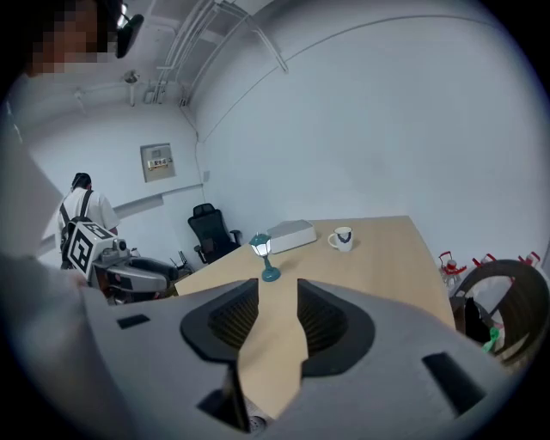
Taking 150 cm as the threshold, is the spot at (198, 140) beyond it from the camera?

Yes.

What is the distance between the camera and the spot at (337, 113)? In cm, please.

It's about 67.0 cm away.

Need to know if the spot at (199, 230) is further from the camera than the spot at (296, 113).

Yes.

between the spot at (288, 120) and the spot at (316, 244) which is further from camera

The spot at (288, 120) is the farther one.

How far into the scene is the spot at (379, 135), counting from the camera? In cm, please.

The depth is 57.0 cm.

